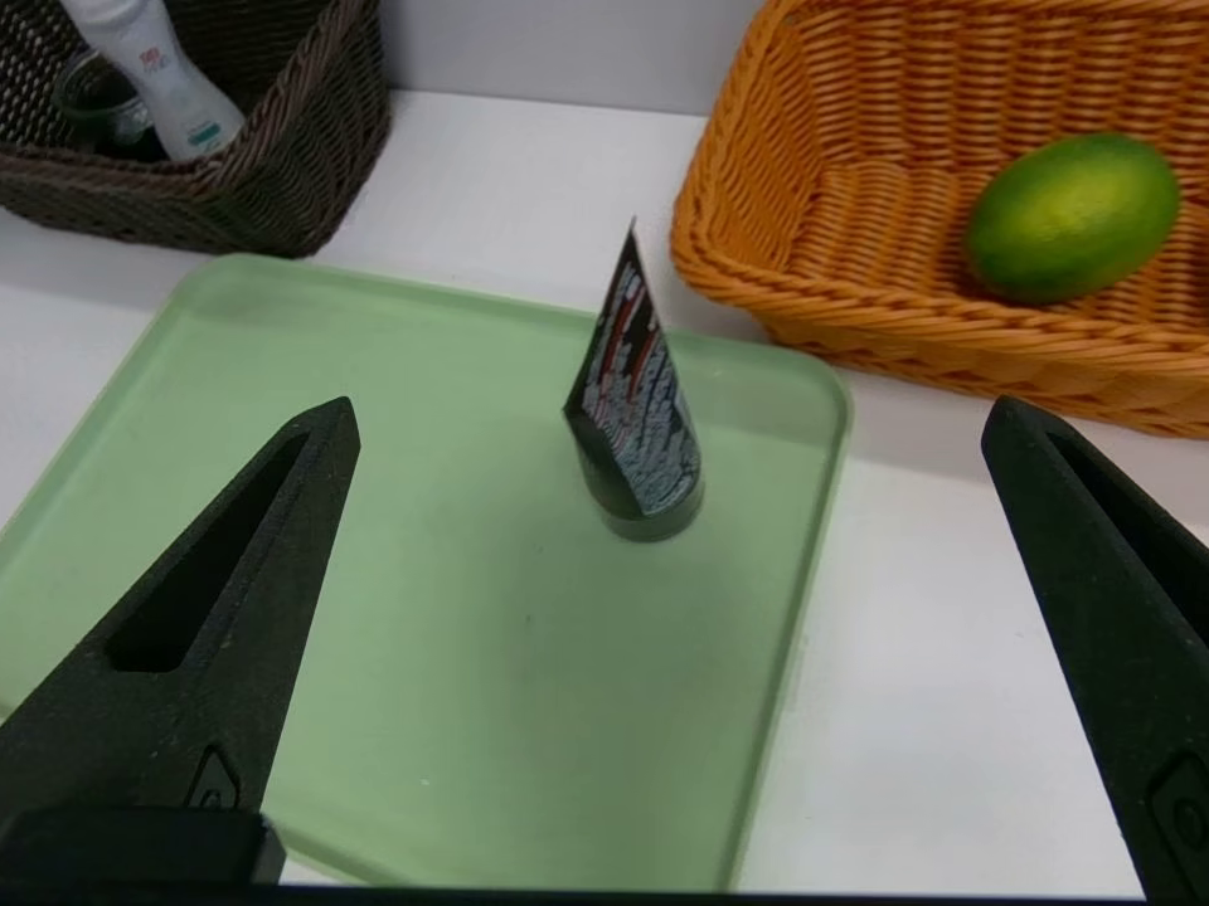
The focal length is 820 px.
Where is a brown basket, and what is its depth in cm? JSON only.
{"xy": [889, 96], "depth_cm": 40.6}
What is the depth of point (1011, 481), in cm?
11.1
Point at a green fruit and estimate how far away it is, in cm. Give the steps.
Position in the image: (1074, 215)
Edges: (1043, 148), (1100, 288)
Size in pixels = √((1100 - 1043)² + (288 - 148)²) = 151 px
Real size ≈ 6.2 cm
Depth = focal length · real size / size in pixels = 820 · 6.2 / 151 = 33.7 cm
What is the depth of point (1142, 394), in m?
0.31
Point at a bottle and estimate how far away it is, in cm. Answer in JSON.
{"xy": [163, 86], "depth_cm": 44.0}
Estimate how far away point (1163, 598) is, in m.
0.08
